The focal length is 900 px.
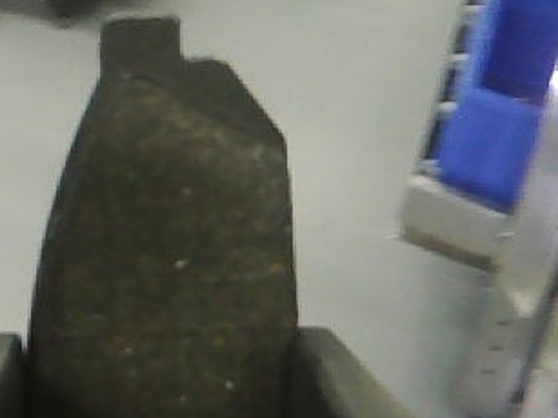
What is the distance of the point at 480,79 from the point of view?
1.222 metres

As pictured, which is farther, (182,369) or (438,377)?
(438,377)

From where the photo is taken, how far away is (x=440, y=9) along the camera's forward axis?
7.416ft

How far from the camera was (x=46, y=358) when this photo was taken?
0.110 metres

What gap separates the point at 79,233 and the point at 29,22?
2.066 metres

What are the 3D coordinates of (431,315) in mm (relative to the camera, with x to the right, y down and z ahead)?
(247, 174, 1533)

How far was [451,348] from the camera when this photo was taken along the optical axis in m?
1.486

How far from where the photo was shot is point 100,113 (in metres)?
0.116

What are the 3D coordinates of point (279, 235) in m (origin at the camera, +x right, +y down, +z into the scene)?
(0.000, 0.004, 0.120)

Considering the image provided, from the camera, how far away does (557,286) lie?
3.637 feet

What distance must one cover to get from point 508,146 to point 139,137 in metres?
1.045

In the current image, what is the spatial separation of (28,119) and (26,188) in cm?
21.1

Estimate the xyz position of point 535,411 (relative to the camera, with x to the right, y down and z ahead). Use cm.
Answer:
(32.6, 26.1, 123.4)

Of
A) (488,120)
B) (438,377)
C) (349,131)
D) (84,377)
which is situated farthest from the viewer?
(349,131)

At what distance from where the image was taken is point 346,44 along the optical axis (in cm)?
211.0

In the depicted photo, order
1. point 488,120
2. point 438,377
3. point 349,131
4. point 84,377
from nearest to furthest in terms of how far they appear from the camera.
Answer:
1. point 84,377
2. point 488,120
3. point 438,377
4. point 349,131

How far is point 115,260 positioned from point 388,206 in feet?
5.313

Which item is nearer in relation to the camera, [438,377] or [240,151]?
[240,151]

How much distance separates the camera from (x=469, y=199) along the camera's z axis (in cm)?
121.6

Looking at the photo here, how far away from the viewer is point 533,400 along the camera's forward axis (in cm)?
122.1

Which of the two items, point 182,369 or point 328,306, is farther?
point 328,306

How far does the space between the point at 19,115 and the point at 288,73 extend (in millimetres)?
605
